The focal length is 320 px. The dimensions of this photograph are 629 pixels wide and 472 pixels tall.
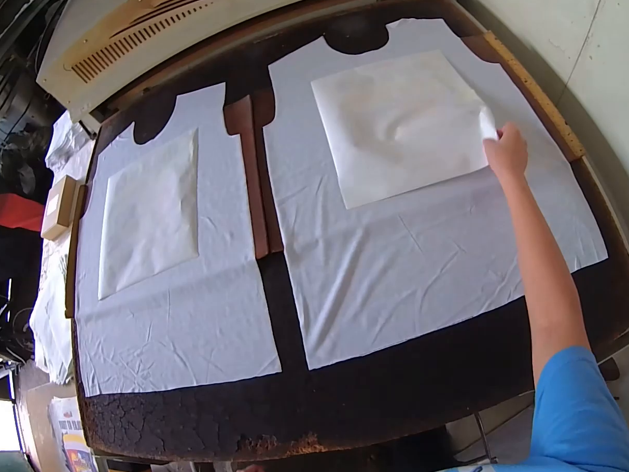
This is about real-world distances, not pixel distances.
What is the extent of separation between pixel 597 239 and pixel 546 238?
0.712 ft

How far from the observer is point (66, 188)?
120.1 cm

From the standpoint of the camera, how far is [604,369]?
0.48 metres

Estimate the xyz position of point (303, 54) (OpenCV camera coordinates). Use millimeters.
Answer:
(-39, -472, 732)

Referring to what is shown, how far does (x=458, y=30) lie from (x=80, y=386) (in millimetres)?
1310

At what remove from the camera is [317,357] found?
462mm

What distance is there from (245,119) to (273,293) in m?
0.40

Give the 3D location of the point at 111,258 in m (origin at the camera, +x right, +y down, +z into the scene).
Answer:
(-0.486, 0.047, 0.648)

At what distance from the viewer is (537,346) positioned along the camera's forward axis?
27.2 cm

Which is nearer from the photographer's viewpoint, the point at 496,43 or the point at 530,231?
the point at 530,231

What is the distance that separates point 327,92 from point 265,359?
0.54 metres

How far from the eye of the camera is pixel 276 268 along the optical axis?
532 millimetres

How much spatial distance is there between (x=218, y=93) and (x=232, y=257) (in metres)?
0.47

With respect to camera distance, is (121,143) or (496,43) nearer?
(496,43)

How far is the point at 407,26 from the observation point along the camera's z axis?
68.5 centimetres

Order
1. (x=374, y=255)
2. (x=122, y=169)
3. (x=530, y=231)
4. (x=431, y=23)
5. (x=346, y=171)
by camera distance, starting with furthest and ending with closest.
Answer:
(x=122, y=169) > (x=431, y=23) > (x=346, y=171) > (x=374, y=255) > (x=530, y=231)

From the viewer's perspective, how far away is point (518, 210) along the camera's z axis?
35.6 centimetres

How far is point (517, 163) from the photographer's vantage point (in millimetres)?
387

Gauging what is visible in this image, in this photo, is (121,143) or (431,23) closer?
(431,23)

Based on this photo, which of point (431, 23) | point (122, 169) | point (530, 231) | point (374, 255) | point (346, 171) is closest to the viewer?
point (530, 231)

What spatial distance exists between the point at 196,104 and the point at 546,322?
87.6cm

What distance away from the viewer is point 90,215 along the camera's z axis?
0.74 meters

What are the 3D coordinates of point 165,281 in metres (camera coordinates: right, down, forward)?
(-0.300, 0.088, 0.585)
